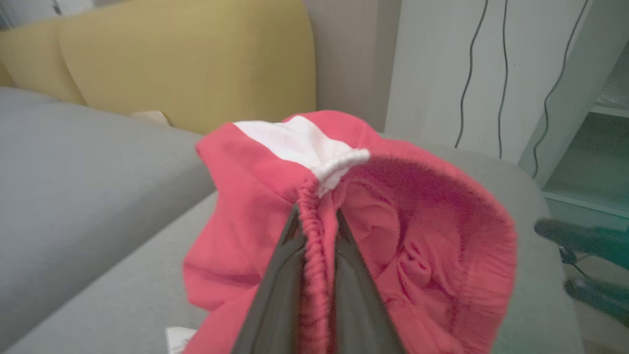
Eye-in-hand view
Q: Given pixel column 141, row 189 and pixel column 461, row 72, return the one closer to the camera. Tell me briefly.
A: That would be pixel column 141, row 189.
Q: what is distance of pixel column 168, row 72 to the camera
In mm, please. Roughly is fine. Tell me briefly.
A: Maybe 677 mm.
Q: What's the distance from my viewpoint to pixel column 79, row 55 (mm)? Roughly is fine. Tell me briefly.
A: I'd say 926 mm.
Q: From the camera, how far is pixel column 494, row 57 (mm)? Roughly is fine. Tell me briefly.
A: 761 mm or so.
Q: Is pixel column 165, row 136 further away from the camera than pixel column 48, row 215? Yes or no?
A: yes
